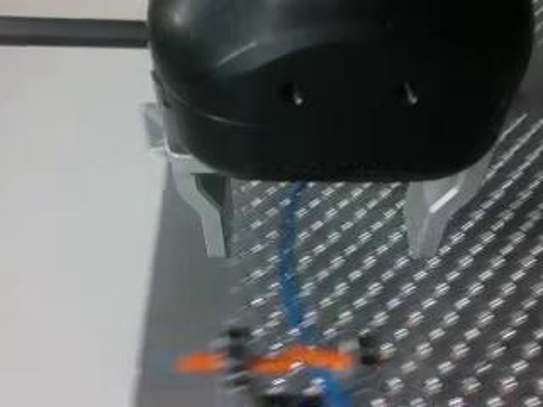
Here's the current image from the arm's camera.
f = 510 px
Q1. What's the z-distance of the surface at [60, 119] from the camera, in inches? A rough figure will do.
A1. 16

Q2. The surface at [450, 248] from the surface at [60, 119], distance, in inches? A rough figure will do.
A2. 12

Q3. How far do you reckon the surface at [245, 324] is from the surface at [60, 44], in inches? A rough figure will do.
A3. 15

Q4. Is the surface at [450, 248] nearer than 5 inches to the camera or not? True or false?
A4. False.

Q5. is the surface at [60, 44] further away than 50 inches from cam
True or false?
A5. False.

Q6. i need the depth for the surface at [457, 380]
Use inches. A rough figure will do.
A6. 11

